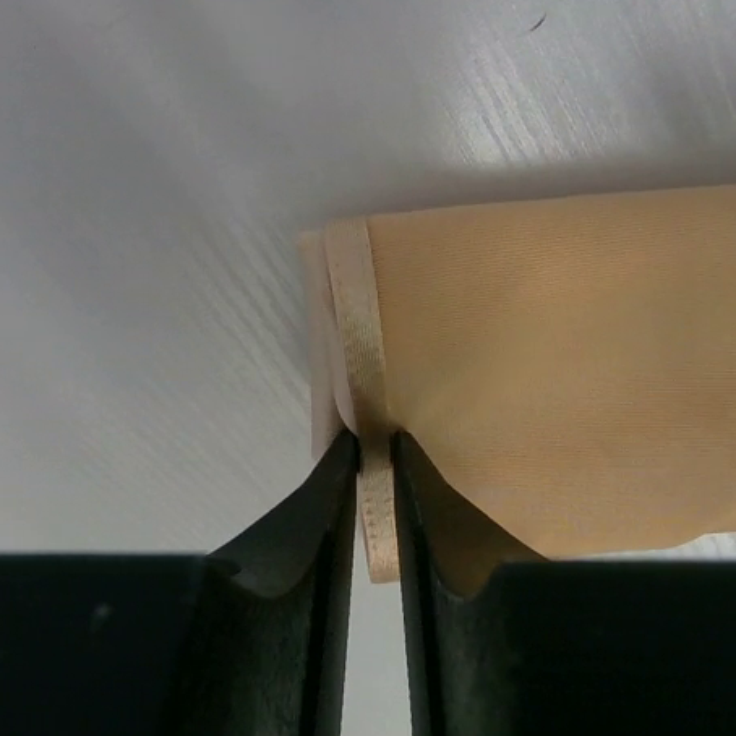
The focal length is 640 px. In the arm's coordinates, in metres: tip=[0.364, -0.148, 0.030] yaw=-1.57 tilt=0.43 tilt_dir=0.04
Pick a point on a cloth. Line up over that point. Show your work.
Cloth: pixel (633, 368)
Spot straight below the gripper: (374, 414)
Error right in the picture ≈ 0.062 m
Error up in the picture ≈ 0.015 m
Picture right, in the arm's axes = (cos(yaw), sin(yaw)) = (cos(-1.57), sin(-1.57)) = (0.001, -1.000)
Picture up, in the arm's axes = (-sin(yaw), cos(yaw)) = (1.000, 0.001)
Move = error right · picture right + error up · picture up = 0.062 · (0.001, -1.000) + 0.015 · (1.000, 0.001) = (0.015, -0.062) m
Goal = tip + move = (0.364, -0.148) + (0.015, -0.062) = (0.379, -0.210) m
Length of the move = √(0.015² + (-0.062)²) = 0.064 m
Lined up before moving (within 0.02 m)? 0.064 ≥ 0.02, so no
